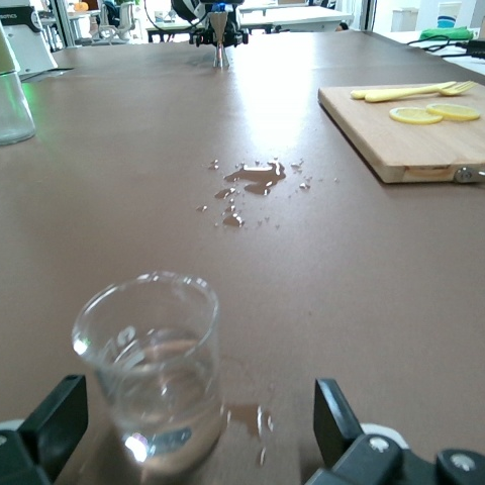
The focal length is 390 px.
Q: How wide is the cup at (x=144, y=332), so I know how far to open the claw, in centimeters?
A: 5.8
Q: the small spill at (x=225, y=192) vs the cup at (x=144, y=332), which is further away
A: small spill
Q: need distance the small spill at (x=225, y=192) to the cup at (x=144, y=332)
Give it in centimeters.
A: 17.5
